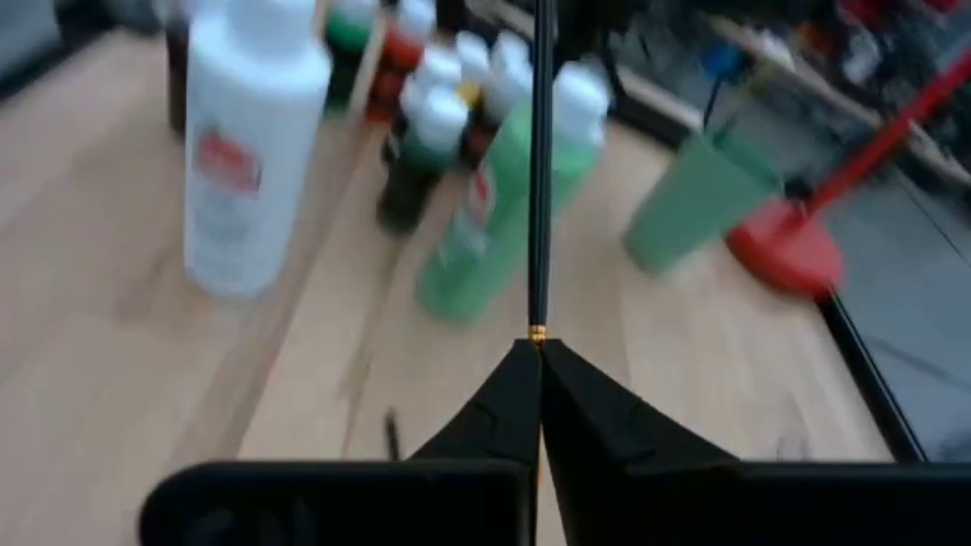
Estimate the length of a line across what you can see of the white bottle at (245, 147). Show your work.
Real span ≈ 4.7 cm
Endpoints: (187, 146), (311, 149)
Span in pixels = √((311 - 187)² + (149 - 146)²) = 124 px
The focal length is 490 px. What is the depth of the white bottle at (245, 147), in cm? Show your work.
Distance = focal length × real span / span in pixels = 490 × 4.7 / 124 = 18.6 cm
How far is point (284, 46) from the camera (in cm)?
17.2
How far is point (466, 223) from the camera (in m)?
0.27
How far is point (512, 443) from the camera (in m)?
0.06
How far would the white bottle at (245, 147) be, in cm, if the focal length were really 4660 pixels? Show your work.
Distance = focal length × real span / span in pixels = 4660 × 4.7 / 124 = 176.6 cm
